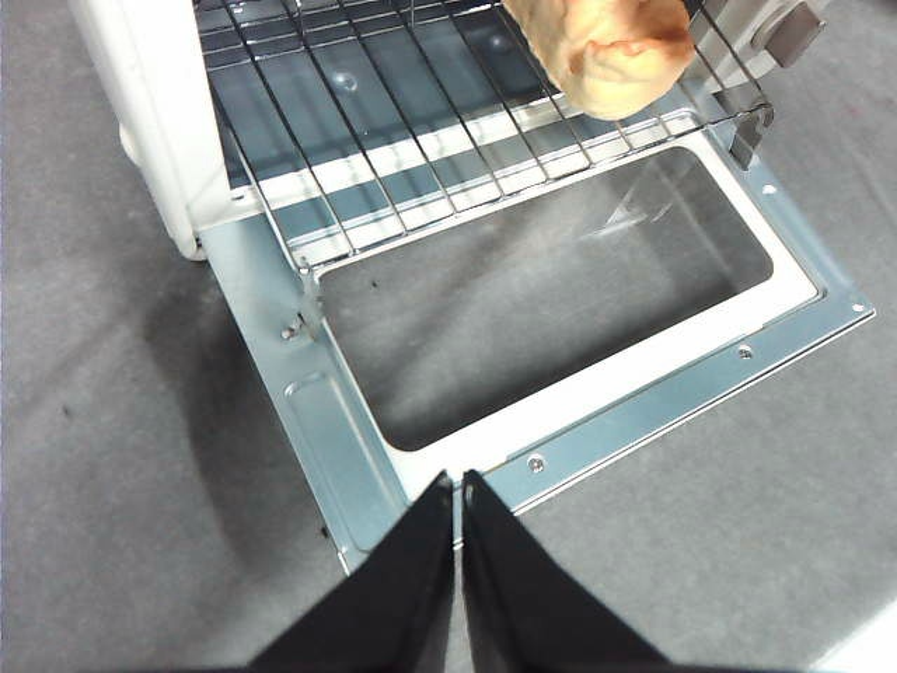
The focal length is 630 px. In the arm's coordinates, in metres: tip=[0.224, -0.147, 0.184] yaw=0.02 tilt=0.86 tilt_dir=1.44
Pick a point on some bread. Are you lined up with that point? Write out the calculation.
Bread: at (604, 51)
Spot straight below the gripper: (394, 574)
Error right in the image ≈ 0.068 m
Error up in the image ≈ 0.189 m
Image right, in the arm's axes = (cos(yaw), sin(yaw)) = (cos(0.02), sin(0.02)) = (1.000, 0.020)
Image up, in the arm's axes = (-sin(yaw), cos(yaw)) = (-0.020, 1.000)
Move = error right · image right + error up · image up = 0.068 · (1.000, 0.020) + 0.189 · (-0.020, 1.000) = (0.064, 0.190) m
Target = tip + move = (0.224, -0.147) + (0.064, 0.190) = (0.288, 0.043) m
Distance to move = √(0.064² + 0.190²) = 0.200 m
Lined up (within 0.02 m)? 0.200 ≥ 0.02, so no
